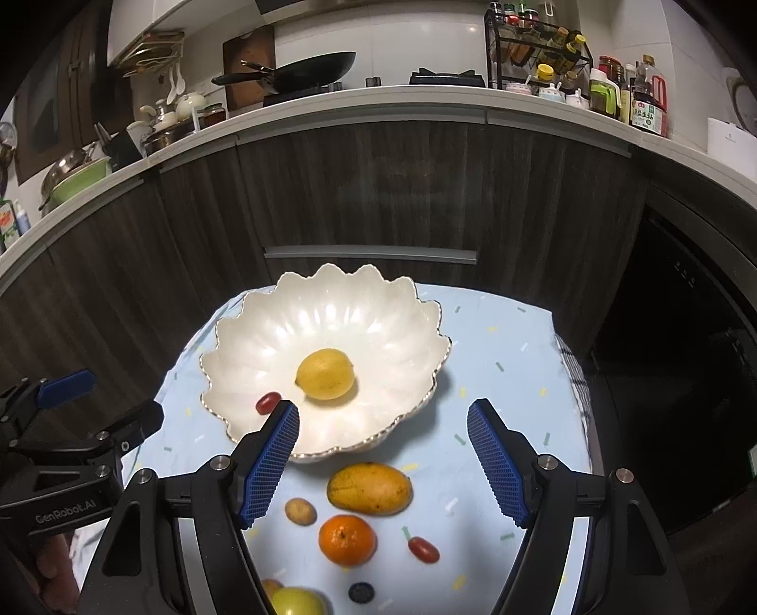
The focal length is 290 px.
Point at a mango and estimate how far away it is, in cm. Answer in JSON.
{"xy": [370, 488], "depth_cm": 21.7}
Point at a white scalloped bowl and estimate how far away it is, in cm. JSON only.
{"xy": [246, 346], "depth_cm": 35.6}
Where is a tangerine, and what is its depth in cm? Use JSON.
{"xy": [347, 540], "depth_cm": 18.0}
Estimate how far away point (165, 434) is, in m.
0.279
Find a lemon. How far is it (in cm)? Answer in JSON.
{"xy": [325, 374], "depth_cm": 28.6}
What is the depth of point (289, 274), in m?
0.405
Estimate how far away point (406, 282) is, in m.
0.373
